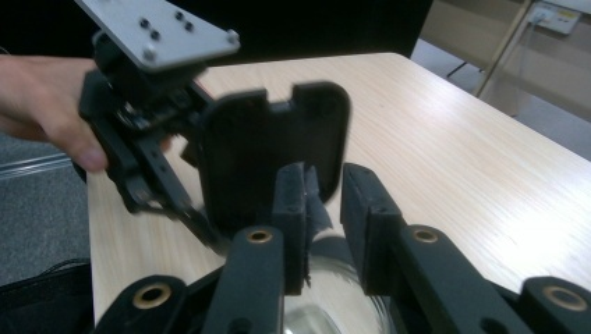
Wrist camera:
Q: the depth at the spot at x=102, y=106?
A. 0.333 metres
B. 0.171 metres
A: B
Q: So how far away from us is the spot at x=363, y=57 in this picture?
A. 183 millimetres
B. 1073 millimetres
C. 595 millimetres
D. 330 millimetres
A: C
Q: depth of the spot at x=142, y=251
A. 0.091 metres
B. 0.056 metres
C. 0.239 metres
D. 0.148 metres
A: C
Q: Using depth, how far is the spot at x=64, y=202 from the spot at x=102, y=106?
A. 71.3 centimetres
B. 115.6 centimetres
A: B
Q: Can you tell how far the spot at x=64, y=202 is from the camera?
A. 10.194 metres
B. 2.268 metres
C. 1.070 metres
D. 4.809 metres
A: C
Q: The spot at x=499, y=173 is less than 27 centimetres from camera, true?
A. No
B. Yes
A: A
